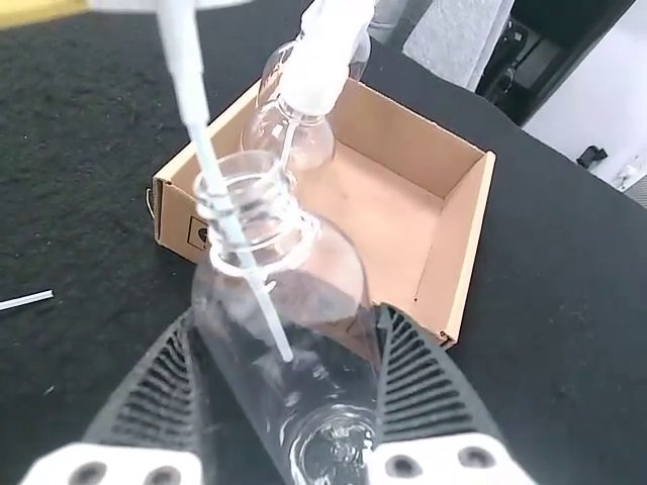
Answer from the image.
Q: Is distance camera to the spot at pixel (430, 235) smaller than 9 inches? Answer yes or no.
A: no
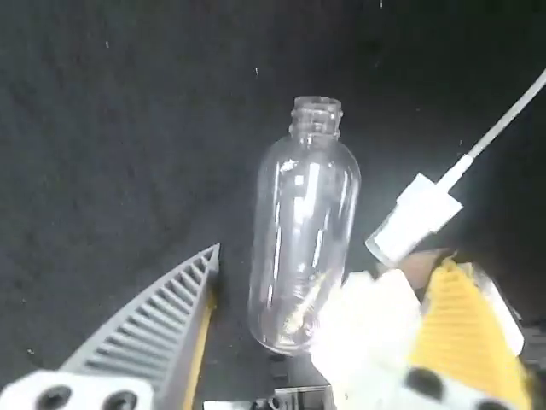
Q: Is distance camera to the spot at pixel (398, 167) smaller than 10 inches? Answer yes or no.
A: yes
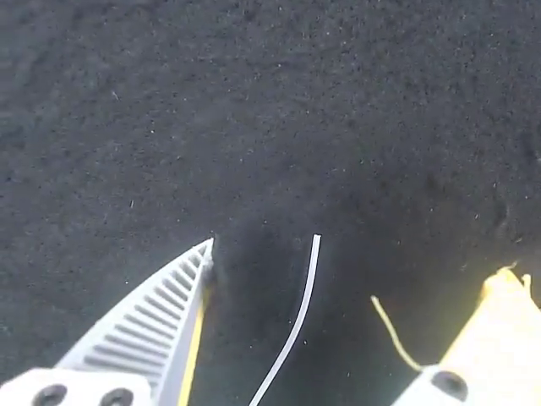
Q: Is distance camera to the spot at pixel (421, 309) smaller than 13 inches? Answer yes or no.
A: yes
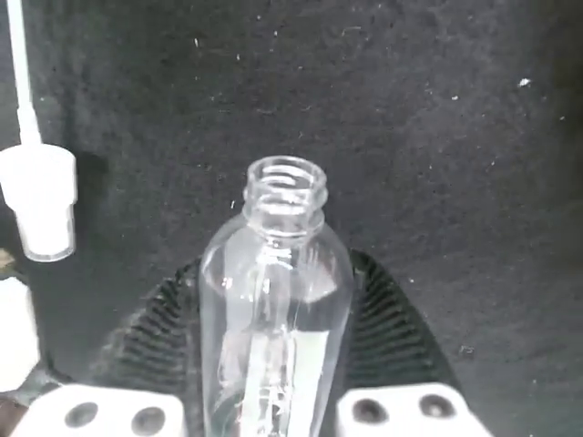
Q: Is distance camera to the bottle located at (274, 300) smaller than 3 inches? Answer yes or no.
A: no
